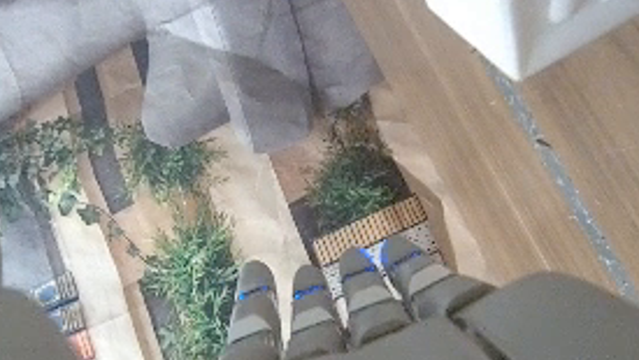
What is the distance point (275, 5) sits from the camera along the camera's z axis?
2.024 feet

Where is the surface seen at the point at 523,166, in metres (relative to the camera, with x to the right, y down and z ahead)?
(0.123, -0.006, 0.325)

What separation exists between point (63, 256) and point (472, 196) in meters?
0.436

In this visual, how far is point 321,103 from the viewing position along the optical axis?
575 mm

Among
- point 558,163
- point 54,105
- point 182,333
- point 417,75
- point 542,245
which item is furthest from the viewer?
point 54,105

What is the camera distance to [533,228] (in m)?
0.361

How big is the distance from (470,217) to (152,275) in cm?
33.4

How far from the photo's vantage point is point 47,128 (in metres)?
0.602

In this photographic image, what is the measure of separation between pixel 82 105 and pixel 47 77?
78mm

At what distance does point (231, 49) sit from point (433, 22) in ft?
1.064

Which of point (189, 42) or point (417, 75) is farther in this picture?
point (189, 42)

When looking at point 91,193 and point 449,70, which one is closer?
point 449,70

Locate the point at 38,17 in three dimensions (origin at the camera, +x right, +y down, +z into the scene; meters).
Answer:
(-0.355, -0.186, 0.652)

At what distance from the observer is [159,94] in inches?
23.71

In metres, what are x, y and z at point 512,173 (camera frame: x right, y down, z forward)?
(0.124, -0.003, 0.349)

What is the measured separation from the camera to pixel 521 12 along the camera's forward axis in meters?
0.137

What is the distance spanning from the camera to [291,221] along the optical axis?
21.26 inches

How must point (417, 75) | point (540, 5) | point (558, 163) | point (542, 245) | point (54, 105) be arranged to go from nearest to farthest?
point (540, 5), point (558, 163), point (542, 245), point (417, 75), point (54, 105)

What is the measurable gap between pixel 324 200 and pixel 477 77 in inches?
9.62

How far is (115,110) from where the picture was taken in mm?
600

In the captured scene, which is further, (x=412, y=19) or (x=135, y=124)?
(x=135, y=124)

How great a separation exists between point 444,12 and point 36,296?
21.82 inches

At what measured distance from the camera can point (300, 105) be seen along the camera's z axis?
575mm
